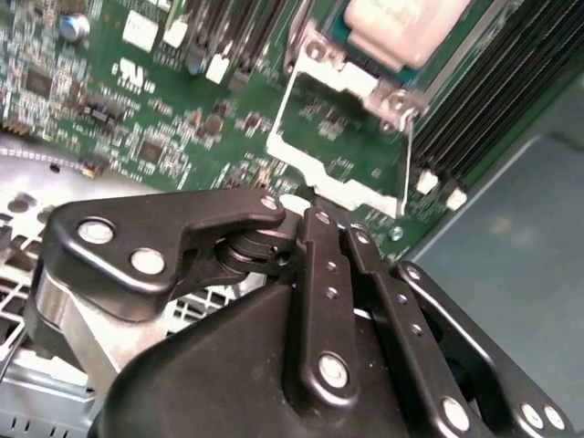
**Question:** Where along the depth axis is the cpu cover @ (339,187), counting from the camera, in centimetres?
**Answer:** Approx. 20.2 centimetres

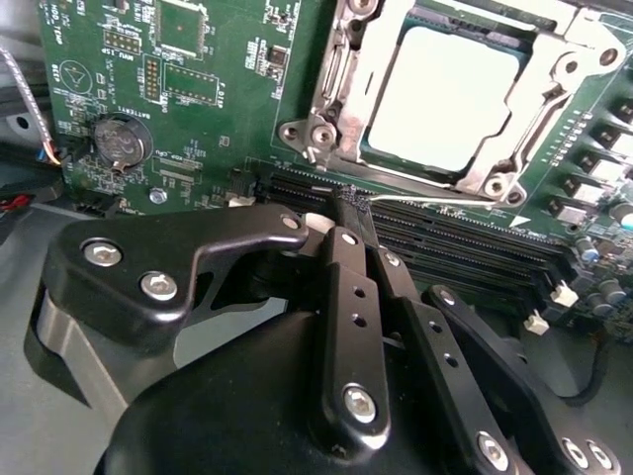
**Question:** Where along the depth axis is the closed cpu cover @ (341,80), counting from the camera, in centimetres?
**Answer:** Approx. 13.3 centimetres

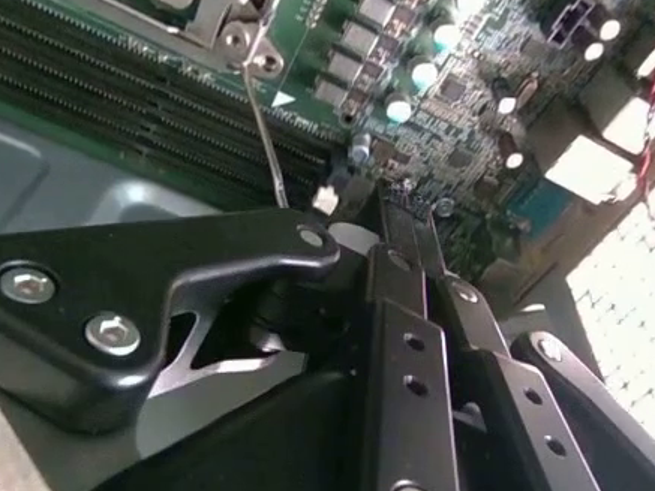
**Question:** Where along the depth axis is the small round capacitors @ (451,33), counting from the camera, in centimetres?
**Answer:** Approx. 17.9 centimetres

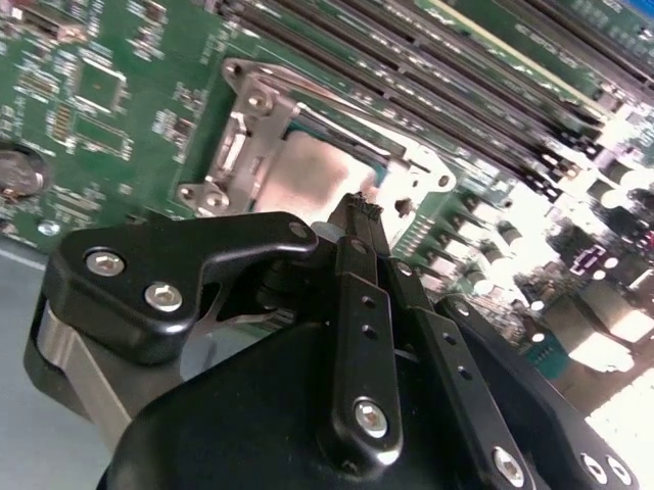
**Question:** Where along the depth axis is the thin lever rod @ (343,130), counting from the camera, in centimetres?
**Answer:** Approx. 15.8 centimetres

